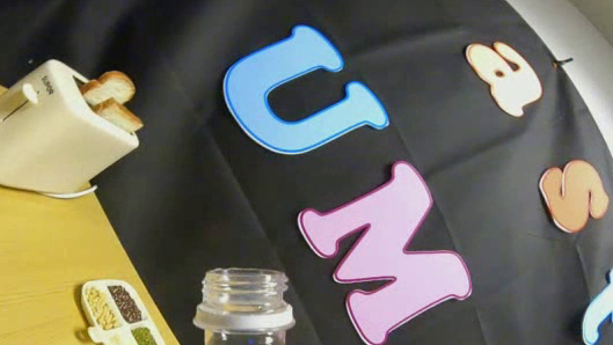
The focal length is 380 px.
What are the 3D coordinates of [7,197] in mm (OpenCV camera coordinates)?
(-372, 6, 377)

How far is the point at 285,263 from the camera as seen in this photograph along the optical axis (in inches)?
28.04

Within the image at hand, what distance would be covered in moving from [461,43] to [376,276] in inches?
28.76

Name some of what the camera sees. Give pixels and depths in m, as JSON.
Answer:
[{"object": "toaster", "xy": [52, 129], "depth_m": 0.365}]

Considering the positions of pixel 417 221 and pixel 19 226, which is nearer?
pixel 19 226

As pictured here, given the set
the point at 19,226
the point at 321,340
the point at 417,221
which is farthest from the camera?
the point at 417,221

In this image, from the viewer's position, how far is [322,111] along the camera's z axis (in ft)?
2.612

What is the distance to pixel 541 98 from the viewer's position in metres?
0.912

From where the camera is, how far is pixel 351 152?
2.566ft

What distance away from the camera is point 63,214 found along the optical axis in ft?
1.585

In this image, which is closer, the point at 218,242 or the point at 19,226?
the point at 19,226

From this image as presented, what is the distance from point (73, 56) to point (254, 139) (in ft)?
1.762

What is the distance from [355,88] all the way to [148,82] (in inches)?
17.32

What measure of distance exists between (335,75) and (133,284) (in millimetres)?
630

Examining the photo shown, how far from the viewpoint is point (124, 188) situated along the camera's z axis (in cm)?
71.3

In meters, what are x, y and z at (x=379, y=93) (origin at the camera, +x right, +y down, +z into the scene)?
(0.162, -0.209, 0.825)

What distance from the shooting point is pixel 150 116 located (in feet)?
2.481

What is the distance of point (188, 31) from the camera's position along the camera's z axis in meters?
0.819
